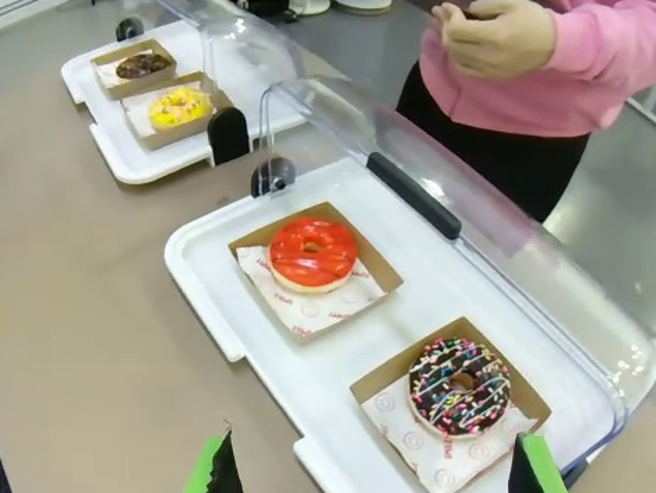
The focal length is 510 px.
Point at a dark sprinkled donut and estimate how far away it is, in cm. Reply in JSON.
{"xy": [137, 66], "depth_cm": 73.2}
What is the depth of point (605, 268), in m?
1.876
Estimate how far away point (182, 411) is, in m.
0.445
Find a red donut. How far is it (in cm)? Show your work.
Location: (311, 250)
Opposite edges: (270, 255), (356, 255)
Apparent size = 356 − 270 = 86 px
Actual size ≈ 9.0 cm
Distance from the camera = focal length × actual size / apparent size = 510 × 9.0 / 86 = 53.4 cm
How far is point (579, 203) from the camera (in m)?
2.089
